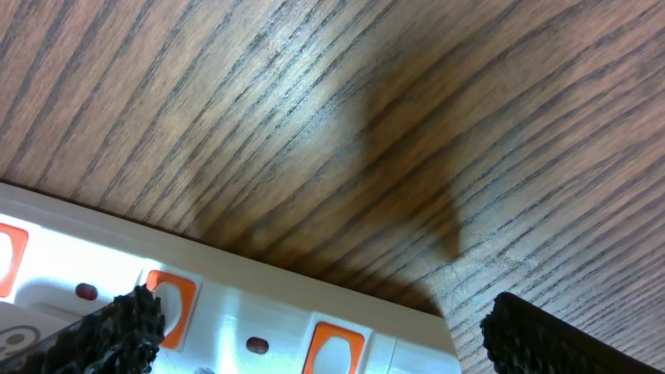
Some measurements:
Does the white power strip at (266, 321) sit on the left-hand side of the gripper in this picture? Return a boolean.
True

